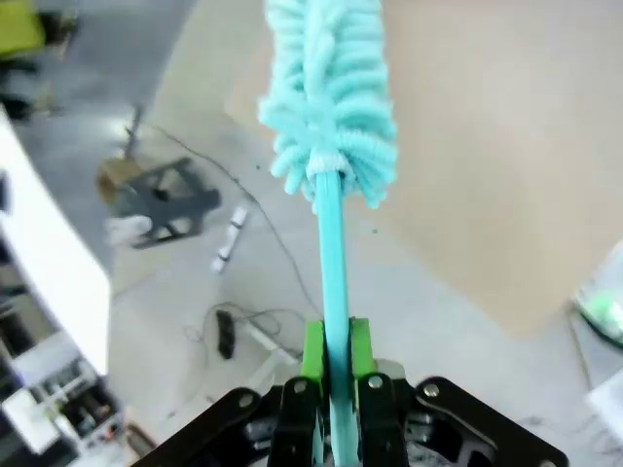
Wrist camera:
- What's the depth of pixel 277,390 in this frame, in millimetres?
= 107
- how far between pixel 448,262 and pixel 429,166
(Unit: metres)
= 0.134
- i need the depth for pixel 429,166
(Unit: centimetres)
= 43.7
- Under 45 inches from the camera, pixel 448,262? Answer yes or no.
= yes
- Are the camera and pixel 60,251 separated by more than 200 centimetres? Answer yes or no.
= no
